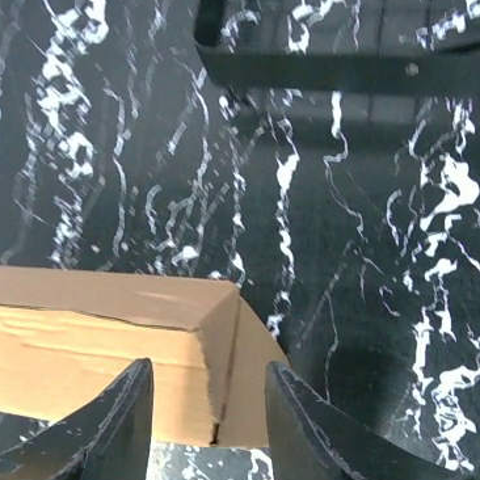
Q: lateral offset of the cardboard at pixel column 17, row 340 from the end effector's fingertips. 0.080 m to the left
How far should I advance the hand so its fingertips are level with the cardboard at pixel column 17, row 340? roughly 0.046 m
